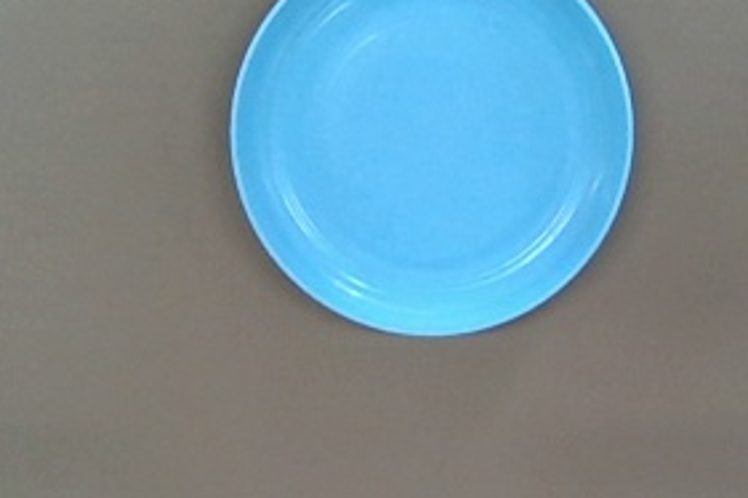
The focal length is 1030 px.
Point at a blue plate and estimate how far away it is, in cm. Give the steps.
Position in the image: (435, 102)
Endpoints: (232, 133), (632, 133)
Size in pixels = 632 - 232 = 400 px
Real size ≈ 20.1 cm
Depth = focal length * real size / size in pixels = 1030 * 20.1 / 400 = 51.8 cm
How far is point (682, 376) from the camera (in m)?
0.566
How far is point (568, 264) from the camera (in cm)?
53.8
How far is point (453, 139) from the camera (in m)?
0.528
